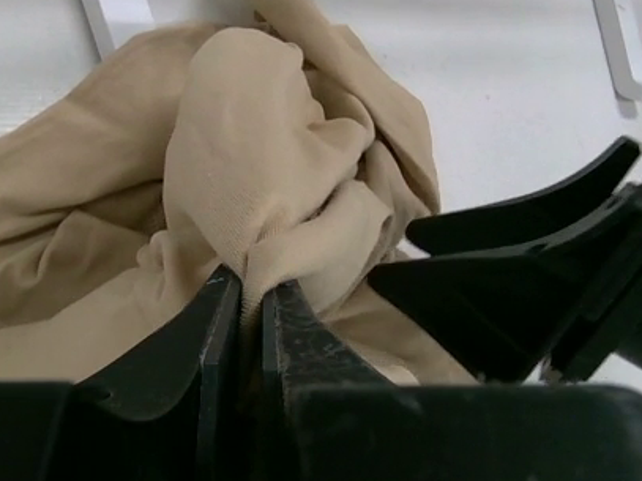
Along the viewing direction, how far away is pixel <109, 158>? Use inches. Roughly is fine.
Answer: 11 in.
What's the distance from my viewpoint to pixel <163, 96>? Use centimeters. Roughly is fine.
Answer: 30 cm.
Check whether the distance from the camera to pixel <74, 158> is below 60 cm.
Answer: Yes.
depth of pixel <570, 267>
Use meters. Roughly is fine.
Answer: 0.24 m.
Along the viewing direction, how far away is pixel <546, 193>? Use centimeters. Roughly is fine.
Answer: 32 cm.
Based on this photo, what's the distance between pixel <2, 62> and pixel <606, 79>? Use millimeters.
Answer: 525 mm.
